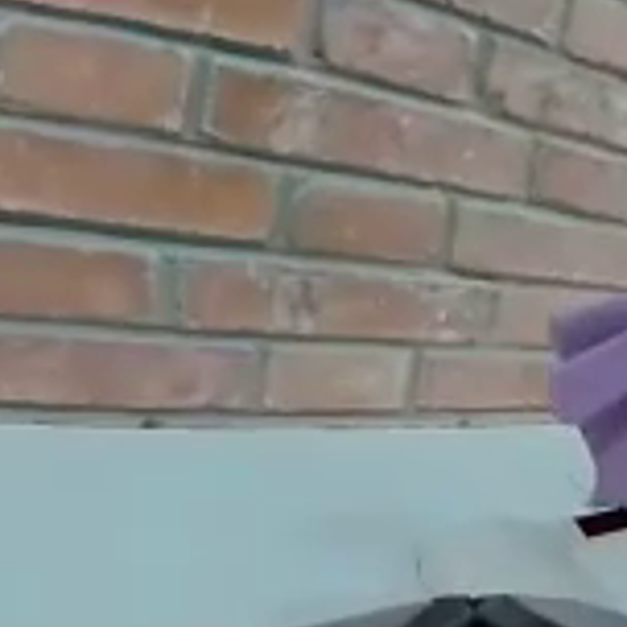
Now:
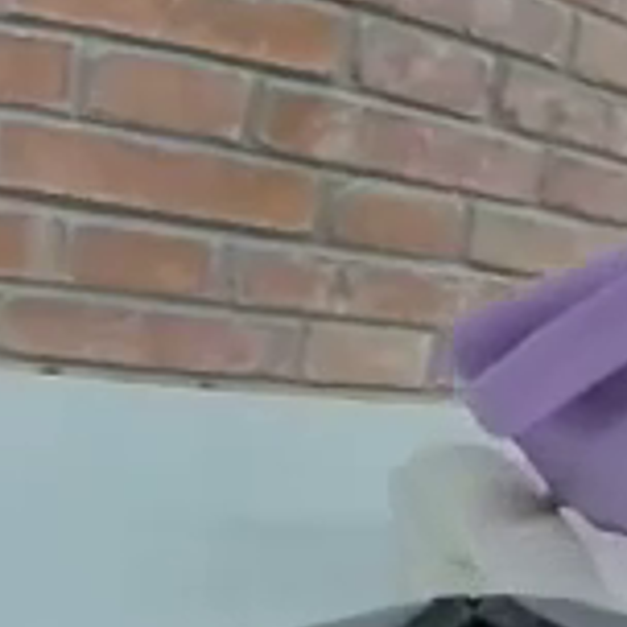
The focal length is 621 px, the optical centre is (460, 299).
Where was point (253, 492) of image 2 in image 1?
[216, 566]
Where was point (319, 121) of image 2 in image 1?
[275, 107]
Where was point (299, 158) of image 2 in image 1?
[251, 151]
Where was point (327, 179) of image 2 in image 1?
[286, 175]
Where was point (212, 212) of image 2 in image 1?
[148, 219]
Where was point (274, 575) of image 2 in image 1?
out of view
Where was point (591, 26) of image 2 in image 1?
out of view
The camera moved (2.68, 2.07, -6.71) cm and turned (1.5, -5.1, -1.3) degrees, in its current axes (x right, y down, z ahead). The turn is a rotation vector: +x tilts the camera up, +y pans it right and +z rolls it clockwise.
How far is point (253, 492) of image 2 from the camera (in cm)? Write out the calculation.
Match in image 1: (216, 566)
Lens distortion: too large to triangulate
Estimated depth ~ 35.9 cm
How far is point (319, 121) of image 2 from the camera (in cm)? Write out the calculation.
Match in image 1: (275, 107)
Lens distortion: too large to triangulate
Estimated depth ~ 44.5 cm
